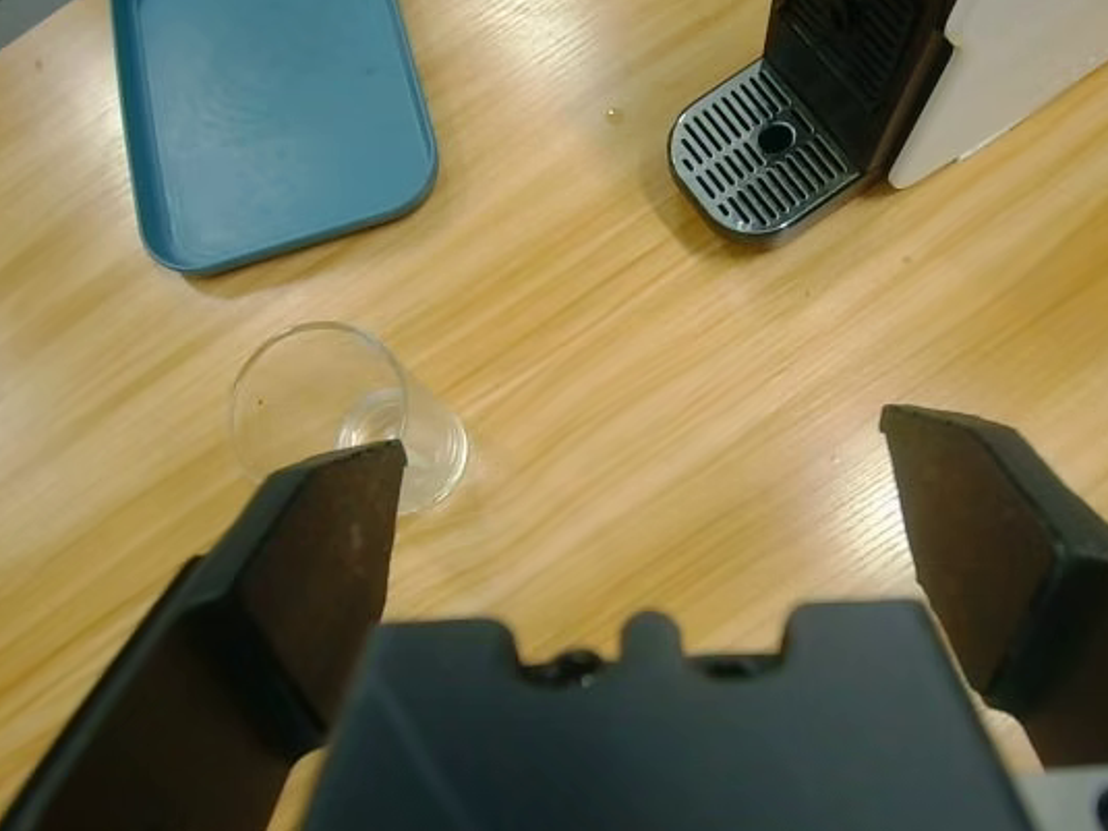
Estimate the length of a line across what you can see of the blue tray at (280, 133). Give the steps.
Actual span: about 17.3 cm
Opposite edges: (122, 118), (415, 74)
Apparent span = sqrt((415 - 122)^2 + (118 - 74)^2) = 296 px
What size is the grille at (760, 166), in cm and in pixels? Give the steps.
Actual span: about 8.3 cm
Opposite edges: (706, 94), (799, 218)
Apparent span = sqrt((799 - 706)^2 + (218 - 94)^2) = 155 px
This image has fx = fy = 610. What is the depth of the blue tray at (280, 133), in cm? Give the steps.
Distance = focal length * actual span / apparent span = 610 * 17.3 / 296 = 35.7 cm
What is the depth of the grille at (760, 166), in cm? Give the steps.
Distance = focal length * actual span / apparent span = 610 * 8.3 / 155 = 32.7 cm
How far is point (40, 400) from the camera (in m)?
0.33
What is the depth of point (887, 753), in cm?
4.6
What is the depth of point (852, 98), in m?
0.28
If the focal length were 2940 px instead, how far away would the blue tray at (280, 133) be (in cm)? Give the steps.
Distance = focal length * actual span / apparent span = 2940 * 17.3 / 296 = 171.8 cm
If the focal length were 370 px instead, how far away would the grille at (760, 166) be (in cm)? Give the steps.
Distance = focal length * actual span / apparent span = 370 * 8.3 / 155 = 19.8 cm
